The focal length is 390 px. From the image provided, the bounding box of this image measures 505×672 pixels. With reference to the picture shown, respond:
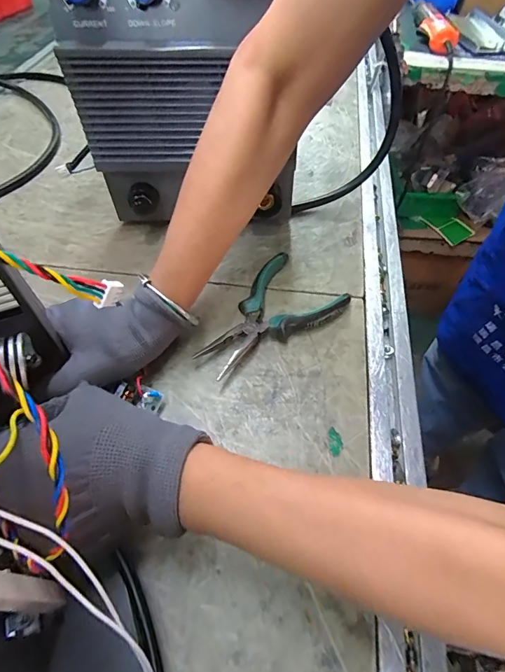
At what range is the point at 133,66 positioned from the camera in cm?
31.4

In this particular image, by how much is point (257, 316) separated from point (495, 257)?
396 millimetres

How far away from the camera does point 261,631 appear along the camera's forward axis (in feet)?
0.790

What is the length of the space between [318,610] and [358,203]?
0.423 m

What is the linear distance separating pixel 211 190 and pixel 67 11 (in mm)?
179

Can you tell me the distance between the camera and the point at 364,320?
37.8 cm

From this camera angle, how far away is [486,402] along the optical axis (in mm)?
646

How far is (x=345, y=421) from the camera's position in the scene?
0.318 meters

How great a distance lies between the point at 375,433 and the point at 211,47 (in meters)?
0.332

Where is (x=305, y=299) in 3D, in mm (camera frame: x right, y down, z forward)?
(54, -37, 394)

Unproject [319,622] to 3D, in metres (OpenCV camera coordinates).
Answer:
(0.041, 0.174, 0.244)

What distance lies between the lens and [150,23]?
0.980 feet

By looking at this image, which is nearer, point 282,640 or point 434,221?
point 282,640

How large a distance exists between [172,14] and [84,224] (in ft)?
0.825

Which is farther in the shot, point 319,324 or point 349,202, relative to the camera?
point 349,202

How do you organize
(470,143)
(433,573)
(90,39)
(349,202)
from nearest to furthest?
(433,573) < (90,39) < (349,202) < (470,143)

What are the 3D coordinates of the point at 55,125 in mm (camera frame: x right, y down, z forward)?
(-302, -325, 599)

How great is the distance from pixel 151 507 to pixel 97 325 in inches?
6.01

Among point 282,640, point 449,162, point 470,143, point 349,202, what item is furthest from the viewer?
point 470,143

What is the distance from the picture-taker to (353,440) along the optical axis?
1.013 ft

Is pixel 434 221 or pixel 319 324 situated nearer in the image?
pixel 319 324

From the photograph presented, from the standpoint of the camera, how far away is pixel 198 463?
218 millimetres

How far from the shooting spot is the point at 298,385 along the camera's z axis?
0.339 metres
